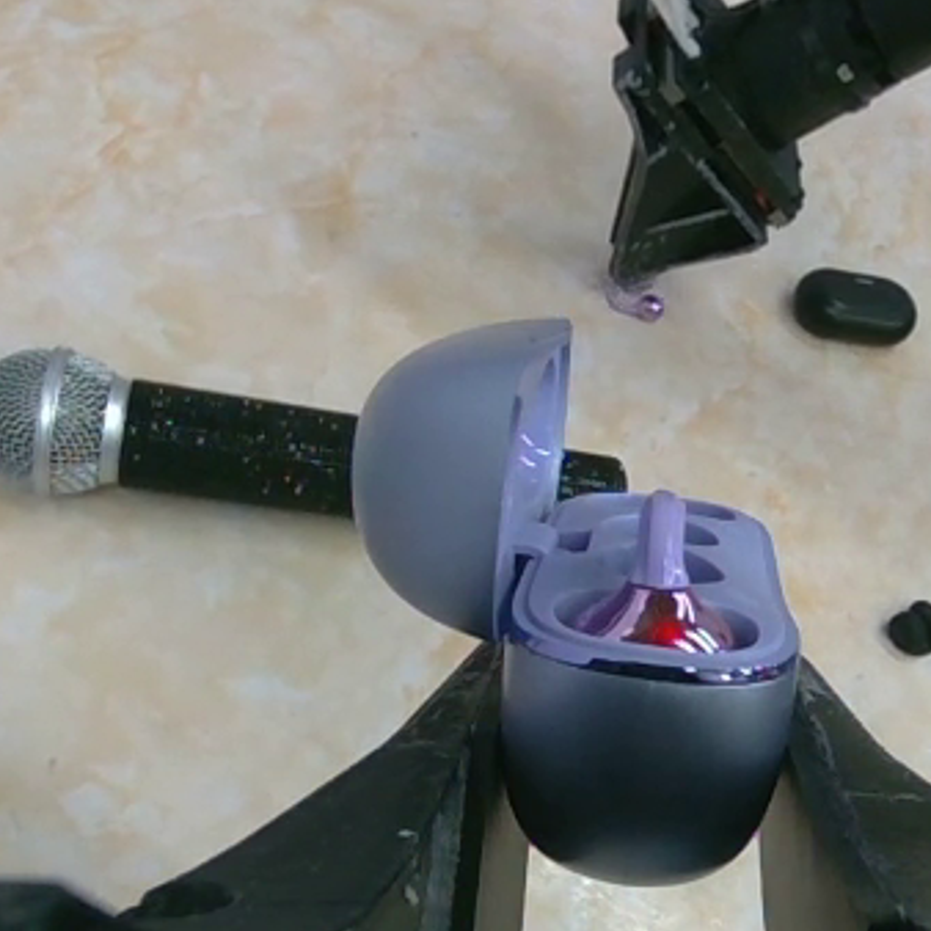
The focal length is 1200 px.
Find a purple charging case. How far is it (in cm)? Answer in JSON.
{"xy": [648, 728], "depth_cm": 10.0}
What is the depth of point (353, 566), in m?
0.45
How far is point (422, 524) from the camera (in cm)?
10.6
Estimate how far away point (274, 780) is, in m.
0.40
